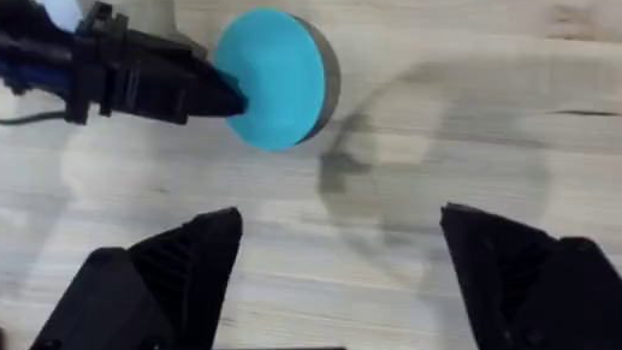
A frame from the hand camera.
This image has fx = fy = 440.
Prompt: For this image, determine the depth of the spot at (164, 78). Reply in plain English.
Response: Along the camera's viewing axis, the spot at (164, 78) is 318 mm out.

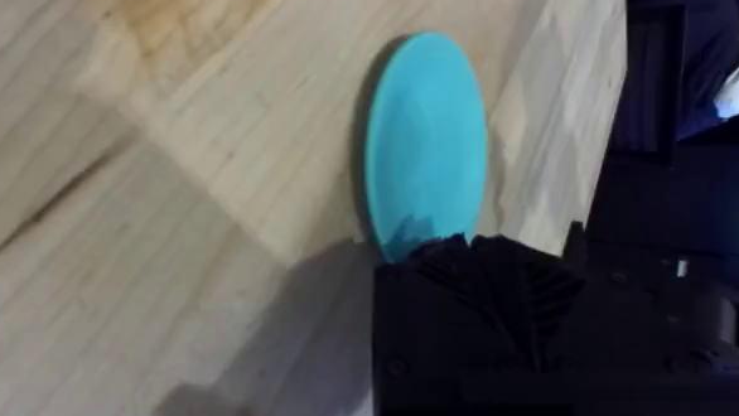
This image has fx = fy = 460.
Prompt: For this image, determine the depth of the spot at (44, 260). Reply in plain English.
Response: Along the camera's viewing axis, the spot at (44, 260) is 91 mm out.

